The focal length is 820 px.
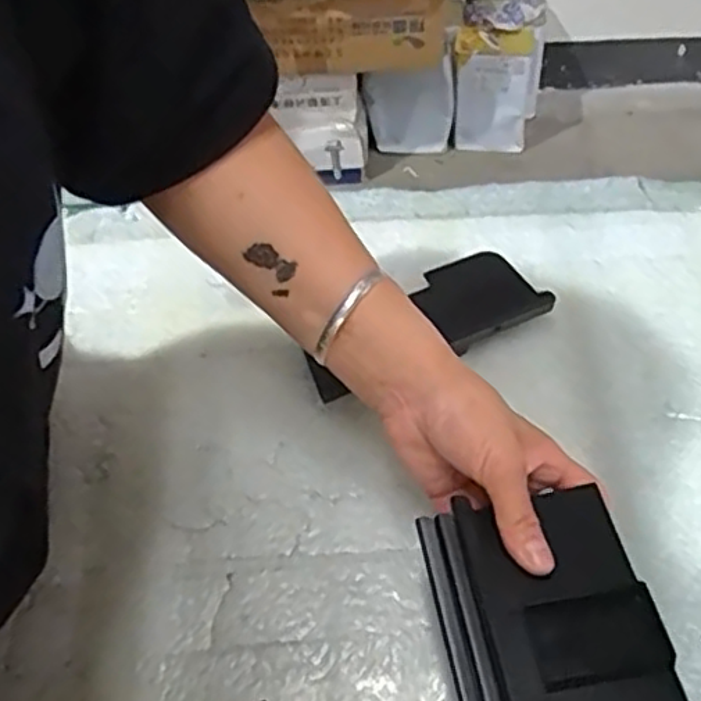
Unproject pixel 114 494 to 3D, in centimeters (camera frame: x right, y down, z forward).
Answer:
(-14.0, 8.6, 50.6)

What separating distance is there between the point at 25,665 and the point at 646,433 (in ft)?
1.235

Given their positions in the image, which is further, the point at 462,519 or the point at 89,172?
the point at 462,519

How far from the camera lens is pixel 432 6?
1506 millimetres

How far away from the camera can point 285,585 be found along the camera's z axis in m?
0.459

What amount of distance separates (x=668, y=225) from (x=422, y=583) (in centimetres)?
34.1

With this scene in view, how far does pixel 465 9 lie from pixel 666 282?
4.496ft

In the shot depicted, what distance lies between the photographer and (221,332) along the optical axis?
57.5cm

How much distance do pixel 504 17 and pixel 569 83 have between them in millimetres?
302

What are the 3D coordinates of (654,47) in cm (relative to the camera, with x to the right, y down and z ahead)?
(72.6, -72.4, 188.6)

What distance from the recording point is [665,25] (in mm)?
1825

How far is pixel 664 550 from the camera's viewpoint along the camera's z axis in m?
0.454

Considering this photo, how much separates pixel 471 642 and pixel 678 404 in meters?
0.231

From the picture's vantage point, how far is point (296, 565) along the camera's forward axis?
18.36 inches

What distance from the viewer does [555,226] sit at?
617 mm

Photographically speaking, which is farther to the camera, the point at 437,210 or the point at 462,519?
the point at 437,210

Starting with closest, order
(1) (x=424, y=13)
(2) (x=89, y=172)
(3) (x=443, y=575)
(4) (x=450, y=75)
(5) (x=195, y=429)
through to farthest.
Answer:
(2) (x=89, y=172)
(3) (x=443, y=575)
(5) (x=195, y=429)
(1) (x=424, y=13)
(4) (x=450, y=75)

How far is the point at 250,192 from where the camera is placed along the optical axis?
1.320 feet

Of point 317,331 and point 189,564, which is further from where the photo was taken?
point 189,564

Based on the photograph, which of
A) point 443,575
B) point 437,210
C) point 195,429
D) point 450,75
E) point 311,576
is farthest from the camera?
point 450,75

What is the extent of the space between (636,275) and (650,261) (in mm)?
17

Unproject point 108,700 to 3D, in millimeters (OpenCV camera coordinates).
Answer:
(-122, 179, 434)

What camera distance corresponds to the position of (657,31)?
183.8cm
